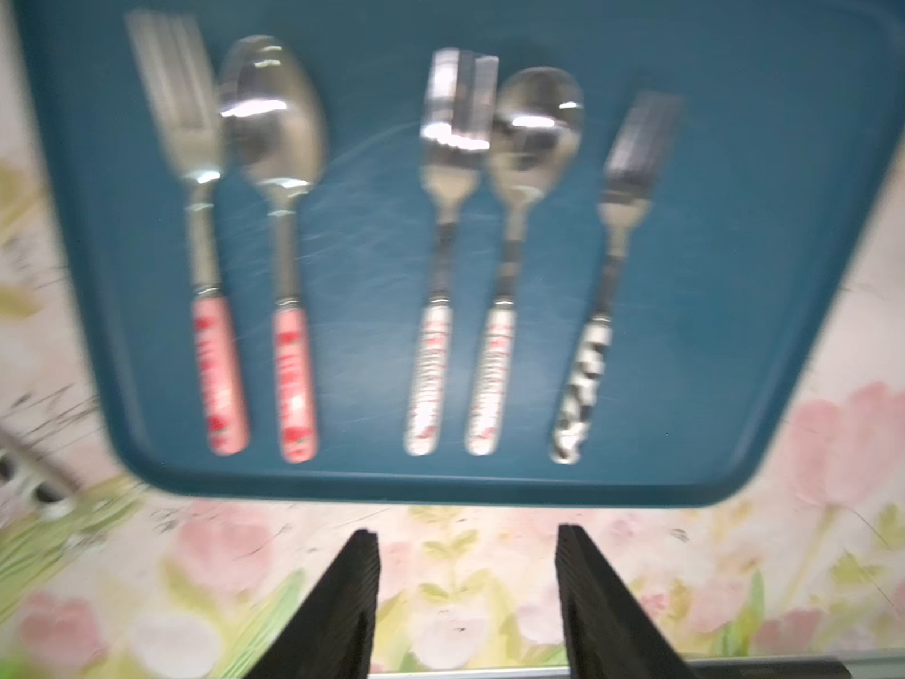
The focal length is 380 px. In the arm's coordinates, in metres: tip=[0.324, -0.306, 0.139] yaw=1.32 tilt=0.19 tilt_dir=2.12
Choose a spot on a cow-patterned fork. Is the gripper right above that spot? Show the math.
Cow-patterned fork: pixel (643, 140)
Spot straight below the gripper: (440, 367)
Error right in the picture ~ 0.094 m
Error up in the picture ~ 0.100 m
Picture right, in the arm's axes = (cos(yaw), sin(yaw)) = (cos(1.32), sin(1.32)) = (0.248, 0.969)
Picture up, in the arm's axes = (-sin(yaw), cos(yaw)) = (-0.969, 0.248)
Move = error right * picture right + error up * picture up = 0.094 * (0.248, 0.969) + 0.100 * (-0.969, 0.248) = (-0.074, 0.116) m
Goal = tip + move = (0.324, -0.306) + (-0.074, 0.116) = (0.250, -0.190) m
Distance to move = sqrt((-0.074)**2 + 0.116**2) = 0.138 m
Lined up (within 0.02 m)? 0.138 >= 0.02, so no
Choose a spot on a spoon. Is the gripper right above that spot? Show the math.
Spoon: pixel (540, 107)
Spot straight below the gripper: (440, 367)
Error right in the picture ~ 0.045 m
Error up in the picture ~ 0.111 m
Picture right, in the arm's axes = (cos(yaw), sin(yaw)) = (cos(1.32), sin(1.32)) = (0.248, 0.969)
Picture up, in the arm's axes = (-sin(yaw), cos(yaw)) = (-0.969, 0.248)
Move = error right * picture right + error up * picture up = 0.045 * (0.248, 0.969) + 0.111 * (-0.969, 0.248) = (-0.096, 0.071) m
Goal = tip + move = (0.324, -0.306) + (-0.096, 0.071) = (0.228, -0.235) m
Distance to move = sqrt((-0.096)**2 + 0.071**2) = 0.119 m
Lined up (within 0.02 m)? 0.119 >= 0.02, so no
